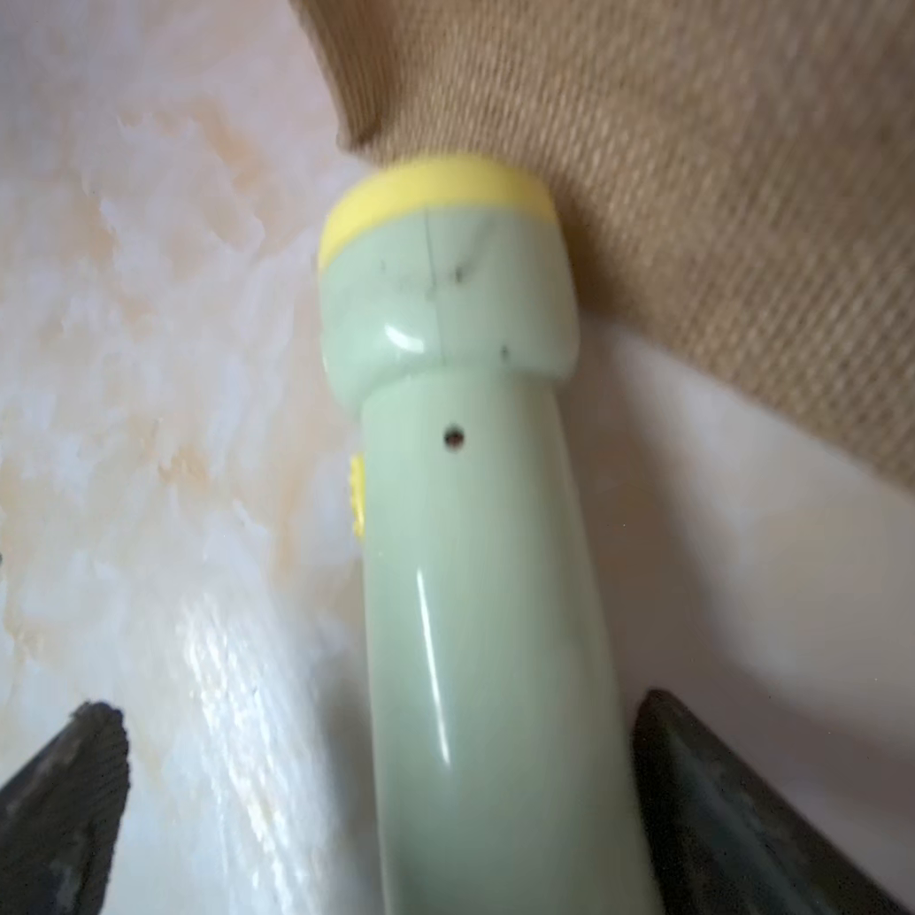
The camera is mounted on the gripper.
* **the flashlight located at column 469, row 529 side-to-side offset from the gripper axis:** Right 0.012 m
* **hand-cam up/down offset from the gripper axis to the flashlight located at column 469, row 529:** Up 0.034 m
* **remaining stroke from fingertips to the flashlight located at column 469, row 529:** 0.006 m
